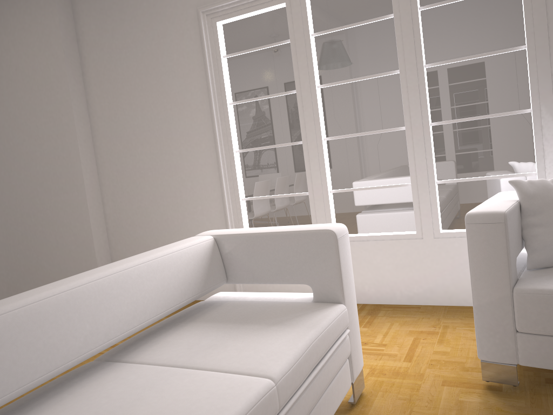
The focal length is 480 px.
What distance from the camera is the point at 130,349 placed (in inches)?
74.3

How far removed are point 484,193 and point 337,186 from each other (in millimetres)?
1053

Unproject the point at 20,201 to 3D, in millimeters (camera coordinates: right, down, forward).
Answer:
(-2689, 46, 5025)

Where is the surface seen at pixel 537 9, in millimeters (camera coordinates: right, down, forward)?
(1619, -1162, 2969)

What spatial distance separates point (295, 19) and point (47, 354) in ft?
9.75

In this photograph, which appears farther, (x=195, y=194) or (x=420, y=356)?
(x=195, y=194)

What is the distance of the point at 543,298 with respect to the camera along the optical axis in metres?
2.06

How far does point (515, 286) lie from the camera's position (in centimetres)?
215

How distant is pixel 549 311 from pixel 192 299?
1.55 metres

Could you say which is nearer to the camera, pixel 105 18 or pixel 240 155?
pixel 240 155

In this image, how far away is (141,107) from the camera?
441 centimetres

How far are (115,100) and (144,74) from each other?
0.43 m

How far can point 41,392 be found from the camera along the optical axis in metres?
1.59

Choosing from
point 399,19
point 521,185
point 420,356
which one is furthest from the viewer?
point 399,19

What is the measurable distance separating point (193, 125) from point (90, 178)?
1.27 metres

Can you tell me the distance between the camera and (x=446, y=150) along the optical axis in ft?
11.0

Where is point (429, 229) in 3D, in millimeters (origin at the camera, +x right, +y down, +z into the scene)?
(1094, 228, 3422)

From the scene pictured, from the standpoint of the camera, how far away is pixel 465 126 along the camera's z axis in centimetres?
328

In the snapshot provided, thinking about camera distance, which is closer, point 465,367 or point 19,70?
point 465,367

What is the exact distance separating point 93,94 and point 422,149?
3135mm

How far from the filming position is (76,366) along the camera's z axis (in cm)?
318

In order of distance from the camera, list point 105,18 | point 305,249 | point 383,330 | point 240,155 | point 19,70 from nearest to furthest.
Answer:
point 305,249 → point 383,330 → point 240,155 → point 105,18 → point 19,70

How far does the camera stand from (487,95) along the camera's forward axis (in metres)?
3.20
